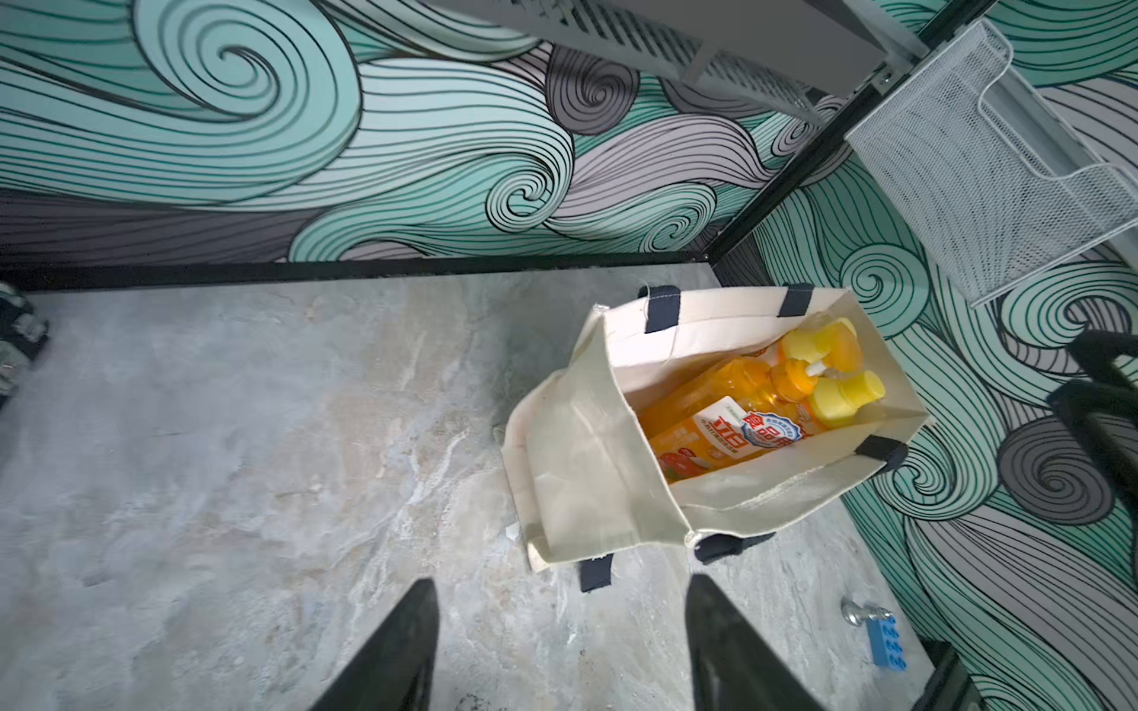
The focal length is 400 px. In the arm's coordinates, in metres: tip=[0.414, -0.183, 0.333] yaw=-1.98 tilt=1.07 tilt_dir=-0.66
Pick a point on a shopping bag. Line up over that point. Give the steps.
Shopping bag: at (585, 468)
Going straight down, the gripper lands at: (409, 612)
Gap right in the picture ≈ 0.095 m
Gap up in the picture ≈ 0.086 m
Picture right, in the arm's axes = (cos(yaw), sin(yaw)) = (cos(-1.98), sin(-1.98)) = (-0.398, -0.917)
Picture up, in the arm's axes = (-sin(yaw), cos(yaw)) = (0.917, -0.398)
Move = gap right × picture right + gap up × picture up = 0.095 × (-0.398, -0.917) + 0.086 × (0.917, -0.398) = (0.041, -0.121) m
Goal = tip + move = (0.414, -0.183) + (0.041, -0.121) = (0.455, -0.304) m
Length of the move = √(0.041² + (-0.121)²) = 0.128 m
Lined up already (within 0.02 m)? 0.128 ≥ 0.02, so no
